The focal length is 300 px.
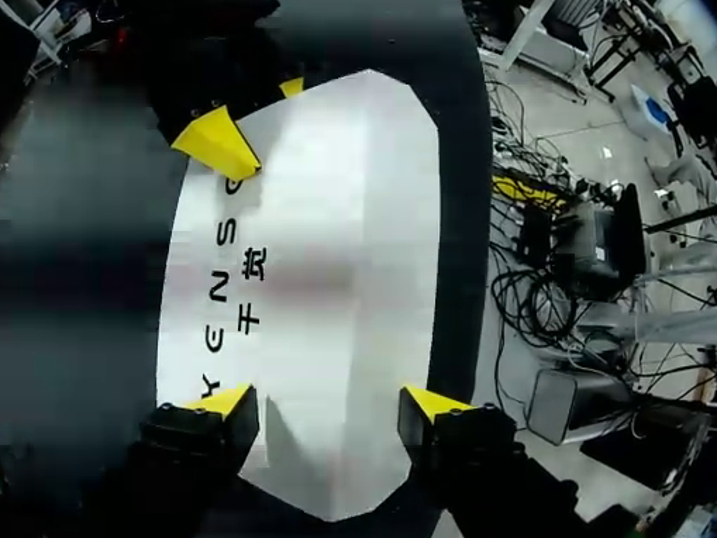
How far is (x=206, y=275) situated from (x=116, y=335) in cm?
15.3

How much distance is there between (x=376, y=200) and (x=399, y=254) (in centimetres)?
2.3

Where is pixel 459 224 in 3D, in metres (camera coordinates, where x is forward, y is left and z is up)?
(0.221, -0.079, 0.035)

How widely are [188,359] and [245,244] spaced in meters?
0.072

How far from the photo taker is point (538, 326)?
2.830ft

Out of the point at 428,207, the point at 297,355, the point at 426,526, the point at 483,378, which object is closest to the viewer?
the point at 297,355

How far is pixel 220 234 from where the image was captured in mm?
132

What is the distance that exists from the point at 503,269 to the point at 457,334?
81.0 centimetres

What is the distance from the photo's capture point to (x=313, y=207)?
0.349 feet

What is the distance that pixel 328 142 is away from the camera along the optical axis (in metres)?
0.109

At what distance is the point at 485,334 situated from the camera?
2.872 ft

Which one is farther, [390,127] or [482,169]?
[482,169]

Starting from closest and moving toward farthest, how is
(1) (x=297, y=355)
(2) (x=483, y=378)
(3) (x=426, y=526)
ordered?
1. (1) (x=297, y=355)
2. (3) (x=426, y=526)
3. (2) (x=483, y=378)

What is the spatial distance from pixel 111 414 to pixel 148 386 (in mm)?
65

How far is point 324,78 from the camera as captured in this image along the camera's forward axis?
22.9 centimetres

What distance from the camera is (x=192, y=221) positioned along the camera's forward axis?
0.492 ft

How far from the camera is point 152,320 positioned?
19.2 cm

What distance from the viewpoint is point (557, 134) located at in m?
1.161

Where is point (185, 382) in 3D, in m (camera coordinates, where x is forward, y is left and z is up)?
(0.130, 0.091, -0.060)

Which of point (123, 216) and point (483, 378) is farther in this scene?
point (483, 378)

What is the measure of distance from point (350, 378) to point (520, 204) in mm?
1083

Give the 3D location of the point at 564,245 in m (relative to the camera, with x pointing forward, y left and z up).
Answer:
(0.857, -0.721, 0.087)

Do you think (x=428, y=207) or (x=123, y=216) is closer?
(x=428, y=207)
